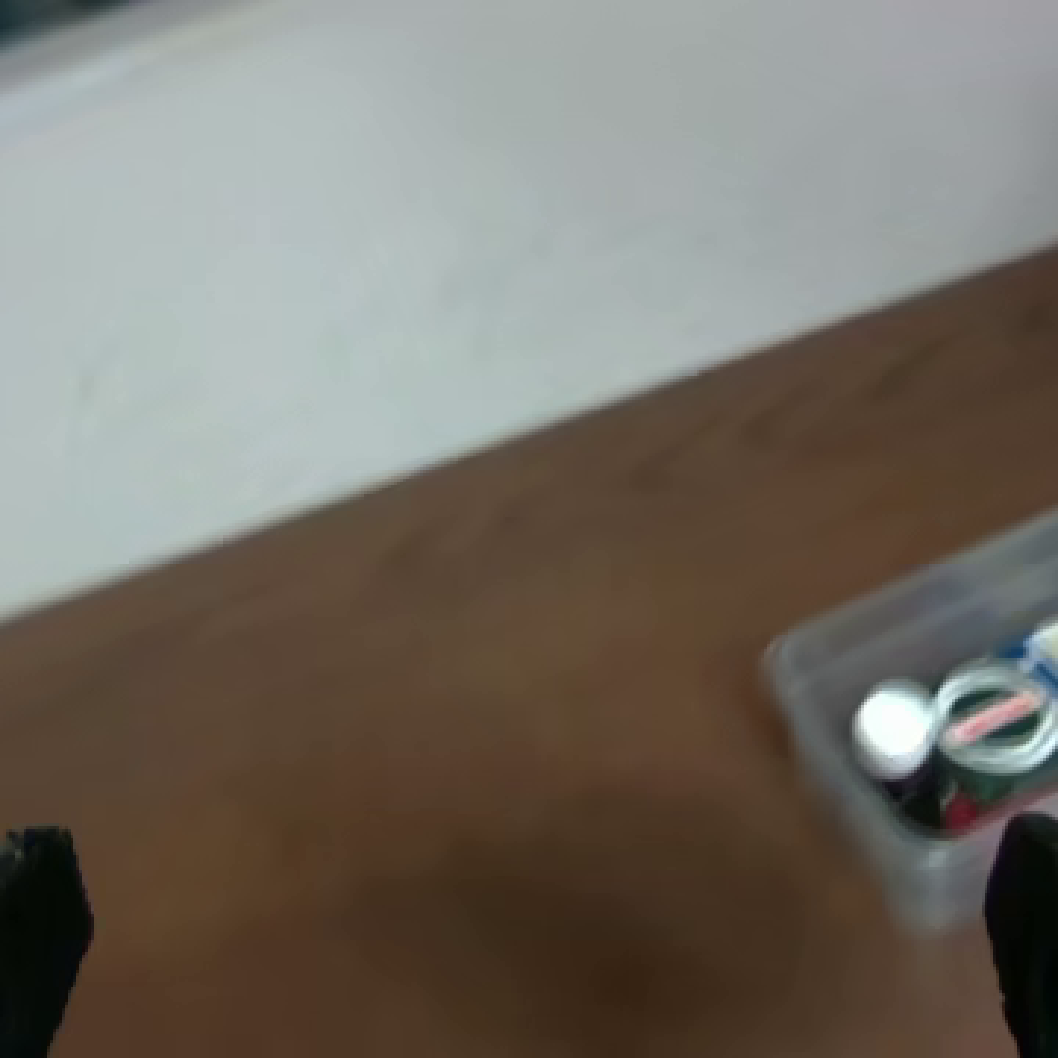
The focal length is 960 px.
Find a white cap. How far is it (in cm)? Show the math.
Pixel: (894, 724)
Endpoints: (888, 684), (899, 777)
Apparent span = sqrt((899 - 888)^2 + (777 - 684)^2) = 94 px
Real span: about 3.9 cm
Distance = focal length * real span / apparent span = 960 * 3.9 / 94 = 39.8 cm
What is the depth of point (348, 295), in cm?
70.1
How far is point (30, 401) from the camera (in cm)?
69.8
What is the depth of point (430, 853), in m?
0.55
